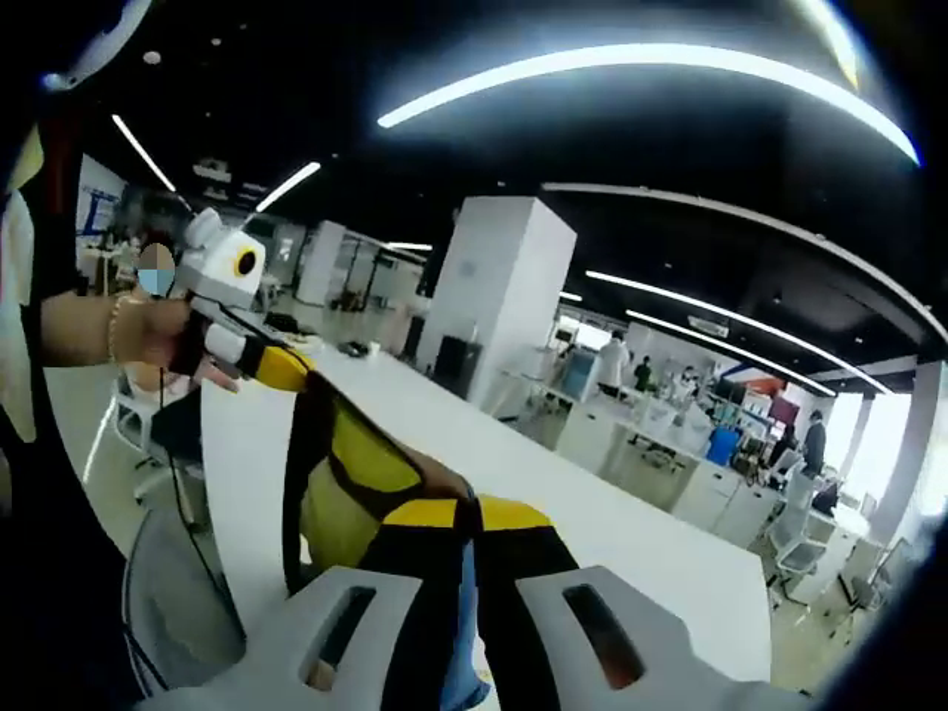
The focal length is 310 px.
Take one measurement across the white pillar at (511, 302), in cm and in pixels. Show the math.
Real size ≈ 138.2 cm
Endpoints: (439, 281), (552, 315)
Size in pixels = √((552 - 439)² + (315 - 281)²) = 118 px
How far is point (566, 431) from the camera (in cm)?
246.5
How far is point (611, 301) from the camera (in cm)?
647.3
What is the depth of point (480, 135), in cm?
232.7
